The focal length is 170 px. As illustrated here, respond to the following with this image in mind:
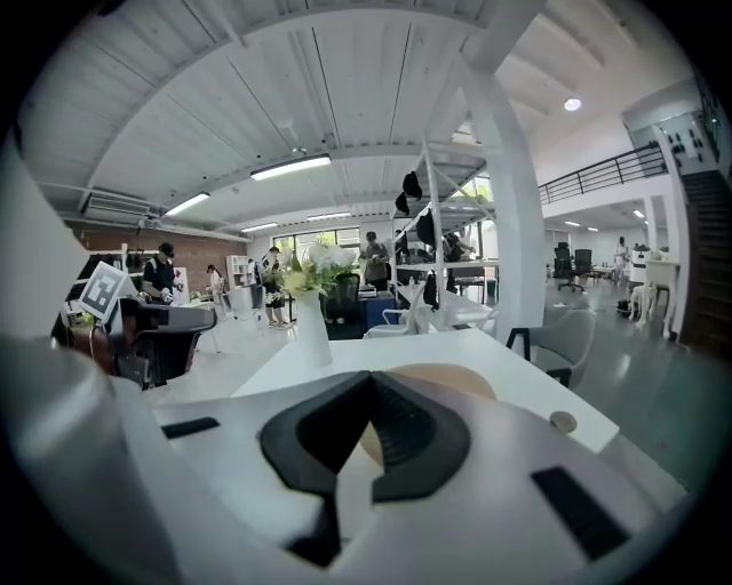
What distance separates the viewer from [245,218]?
389.0cm

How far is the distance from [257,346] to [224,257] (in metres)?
3.710

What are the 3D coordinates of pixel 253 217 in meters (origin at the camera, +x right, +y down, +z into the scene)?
(-3.168, -1.874, 3.906)

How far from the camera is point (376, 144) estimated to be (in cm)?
213.6

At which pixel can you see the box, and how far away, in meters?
[452, 379], 0.259 meters

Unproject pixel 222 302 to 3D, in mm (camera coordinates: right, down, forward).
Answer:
(-4120, 414, 3881)

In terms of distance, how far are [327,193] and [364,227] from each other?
4.166 ft

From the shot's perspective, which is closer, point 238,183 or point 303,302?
point 303,302

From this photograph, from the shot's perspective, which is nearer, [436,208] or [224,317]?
[436,208]

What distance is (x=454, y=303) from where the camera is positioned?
1.638 metres

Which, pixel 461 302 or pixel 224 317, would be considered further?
pixel 224 317

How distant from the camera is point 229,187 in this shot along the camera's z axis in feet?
7.378

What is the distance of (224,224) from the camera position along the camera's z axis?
12.659 feet

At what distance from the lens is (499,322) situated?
40.58 inches

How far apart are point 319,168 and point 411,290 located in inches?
103.86

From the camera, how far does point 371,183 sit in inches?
135.71

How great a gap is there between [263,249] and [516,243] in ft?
16.749

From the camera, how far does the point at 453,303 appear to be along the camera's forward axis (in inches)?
64.64
